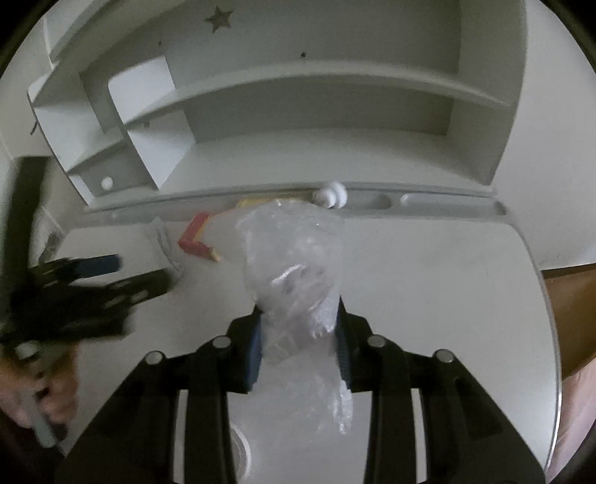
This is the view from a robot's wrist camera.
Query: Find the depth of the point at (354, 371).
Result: 3 in
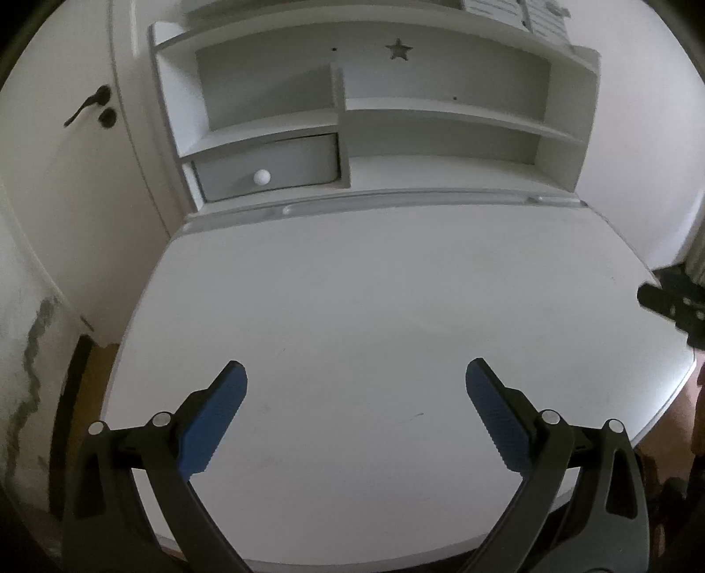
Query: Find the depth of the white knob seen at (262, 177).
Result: 15 in
